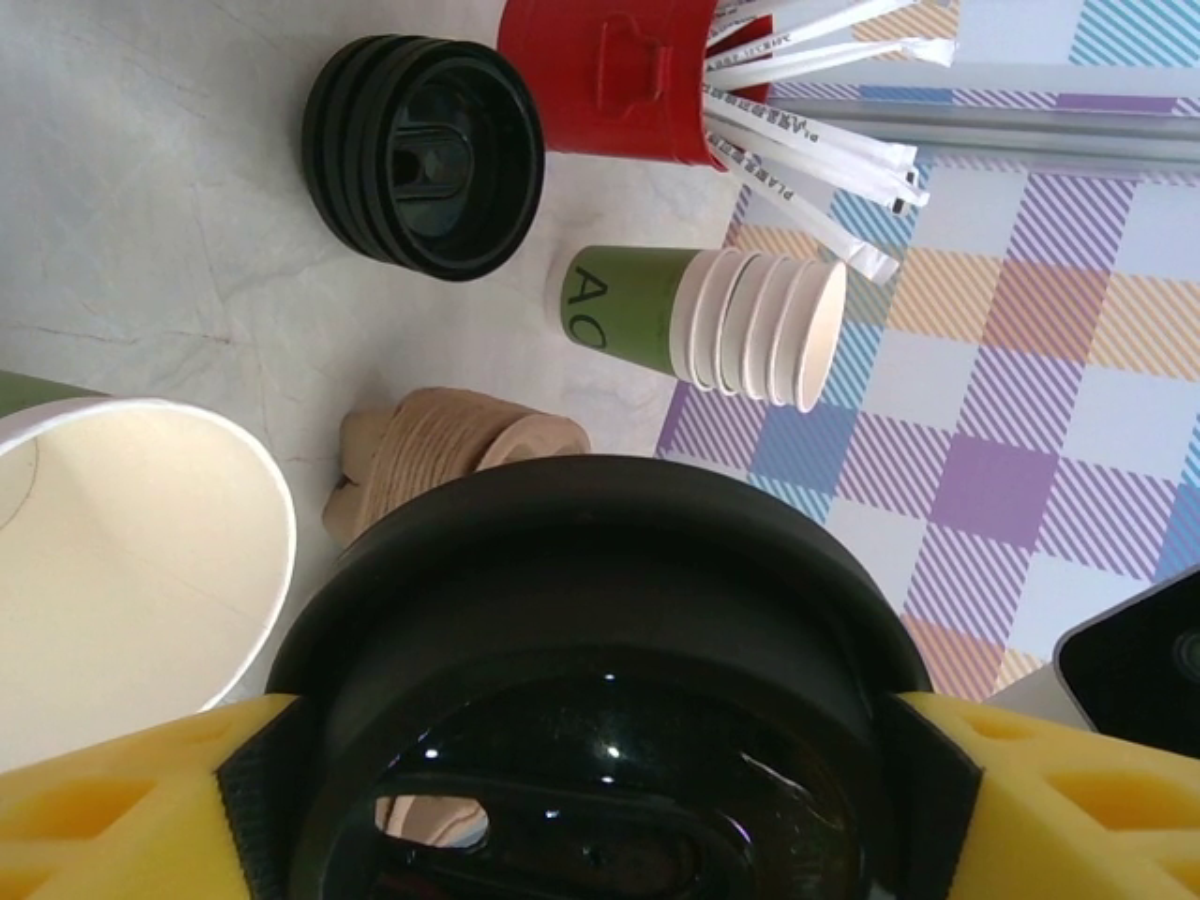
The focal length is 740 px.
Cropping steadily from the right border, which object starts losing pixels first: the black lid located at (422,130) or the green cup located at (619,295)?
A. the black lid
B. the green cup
B. the green cup
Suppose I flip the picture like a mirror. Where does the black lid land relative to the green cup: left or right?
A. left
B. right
B. right
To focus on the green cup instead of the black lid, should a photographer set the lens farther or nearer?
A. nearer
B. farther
B. farther
